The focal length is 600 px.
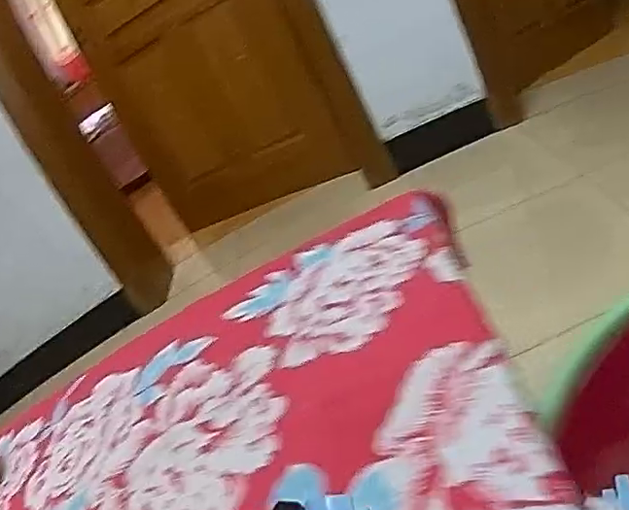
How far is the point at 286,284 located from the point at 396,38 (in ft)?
4.739

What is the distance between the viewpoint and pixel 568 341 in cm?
98.6

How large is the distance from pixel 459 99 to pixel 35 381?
5.963 ft

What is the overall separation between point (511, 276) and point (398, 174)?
0.759 meters

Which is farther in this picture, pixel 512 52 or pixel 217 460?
pixel 512 52

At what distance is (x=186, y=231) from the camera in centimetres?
246.0

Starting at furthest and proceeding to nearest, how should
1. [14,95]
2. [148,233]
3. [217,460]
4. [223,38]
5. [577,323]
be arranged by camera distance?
[148,233]
[223,38]
[14,95]
[577,323]
[217,460]

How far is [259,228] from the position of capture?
210.0 centimetres

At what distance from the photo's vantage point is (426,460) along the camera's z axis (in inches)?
9.49

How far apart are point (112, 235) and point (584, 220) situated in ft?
4.747

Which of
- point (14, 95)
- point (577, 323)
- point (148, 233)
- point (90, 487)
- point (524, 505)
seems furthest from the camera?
point (148, 233)

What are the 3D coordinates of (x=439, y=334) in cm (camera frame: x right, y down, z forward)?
(6.5, 4.2, 30.4)

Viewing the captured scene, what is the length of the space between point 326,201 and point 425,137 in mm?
393

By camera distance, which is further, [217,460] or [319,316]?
[319,316]

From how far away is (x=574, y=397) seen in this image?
26.5 centimetres

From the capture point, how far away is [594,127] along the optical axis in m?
1.593

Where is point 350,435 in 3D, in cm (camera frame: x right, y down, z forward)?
(1.6, 8.6, 27.8)

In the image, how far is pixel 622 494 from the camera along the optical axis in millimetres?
89

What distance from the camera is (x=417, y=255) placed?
38.0 centimetres

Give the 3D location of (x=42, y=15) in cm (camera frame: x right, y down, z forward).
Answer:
(-166.1, -140.9, 302.6)

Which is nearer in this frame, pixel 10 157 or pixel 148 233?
pixel 10 157

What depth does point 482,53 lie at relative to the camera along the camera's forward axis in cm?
173.2

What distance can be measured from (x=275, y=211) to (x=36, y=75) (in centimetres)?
99.9
